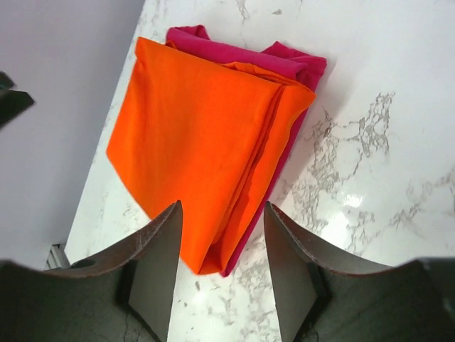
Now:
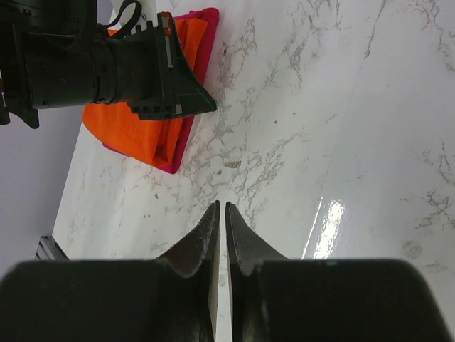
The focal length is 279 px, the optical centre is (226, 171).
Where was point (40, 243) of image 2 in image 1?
[51, 251]
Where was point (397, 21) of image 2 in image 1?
out of view
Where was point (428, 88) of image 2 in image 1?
out of view
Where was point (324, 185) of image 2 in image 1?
out of view
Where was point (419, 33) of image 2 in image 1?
out of view
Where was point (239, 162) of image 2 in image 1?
hidden
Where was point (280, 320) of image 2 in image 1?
on the gripper
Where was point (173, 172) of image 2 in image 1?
[226, 275]
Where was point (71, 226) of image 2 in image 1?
[86, 254]
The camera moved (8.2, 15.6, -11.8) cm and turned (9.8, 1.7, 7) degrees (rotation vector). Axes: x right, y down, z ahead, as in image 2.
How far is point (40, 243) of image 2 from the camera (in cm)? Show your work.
Match in image 1: (51, 251)
Lens distortion: small
Corrected for the turn = (51, 251) rotated by (-9.8, -1.7, -7) degrees = (41, 332)
Parallax in y = 332 − 243 = 89 px
Pixels from centre = 332 − 171 = 161 px
Depth = (focal length × move down − pixels from centre × move ahead) ÷ parallax = (279 × 15.6 − 161 × (-11.8)) ÷ 89 = (4352.4 − (-1899.8)) ÷ 89 = 6252.2 ÷ 89 = 70.2 cm
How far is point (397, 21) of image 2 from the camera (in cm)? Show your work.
Match in image 1: out of view, so can't triangulate
Estimated depth ≈ 23.9 cm
